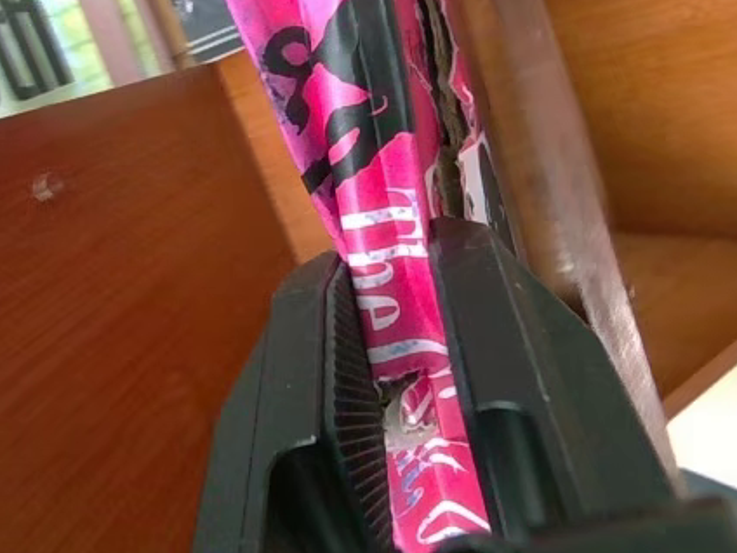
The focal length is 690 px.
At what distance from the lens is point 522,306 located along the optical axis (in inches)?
2.97

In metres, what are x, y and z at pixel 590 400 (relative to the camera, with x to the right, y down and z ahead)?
(0.021, 0.012, 0.068)

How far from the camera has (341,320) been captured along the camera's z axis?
83mm

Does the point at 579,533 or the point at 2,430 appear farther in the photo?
the point at 2,430

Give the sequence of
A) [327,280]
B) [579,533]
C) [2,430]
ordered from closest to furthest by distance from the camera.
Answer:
[579,533], [327,280], [2,430]

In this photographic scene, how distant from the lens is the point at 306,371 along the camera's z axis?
7.4cm

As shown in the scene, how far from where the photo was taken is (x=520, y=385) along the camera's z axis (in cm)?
6.7

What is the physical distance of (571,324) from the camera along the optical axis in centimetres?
7.5

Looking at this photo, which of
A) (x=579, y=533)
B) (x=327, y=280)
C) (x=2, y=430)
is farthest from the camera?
(x=2, y=430)

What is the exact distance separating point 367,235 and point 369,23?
0.026m

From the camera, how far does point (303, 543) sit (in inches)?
2.69

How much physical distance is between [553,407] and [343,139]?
0.132 ft

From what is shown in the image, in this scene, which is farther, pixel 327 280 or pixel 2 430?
pixel 2 430

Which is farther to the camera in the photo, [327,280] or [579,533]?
[327,280]

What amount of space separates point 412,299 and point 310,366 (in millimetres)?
22

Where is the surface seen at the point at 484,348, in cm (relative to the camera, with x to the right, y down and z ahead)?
(1.2, 0.7, 7.1)

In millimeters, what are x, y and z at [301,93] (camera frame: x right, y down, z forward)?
(-8, -23, 83)

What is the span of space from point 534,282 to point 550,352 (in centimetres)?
1.1

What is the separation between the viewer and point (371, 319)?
9.2 centimetres

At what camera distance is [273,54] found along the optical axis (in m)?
0.082

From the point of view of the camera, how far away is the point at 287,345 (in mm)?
78
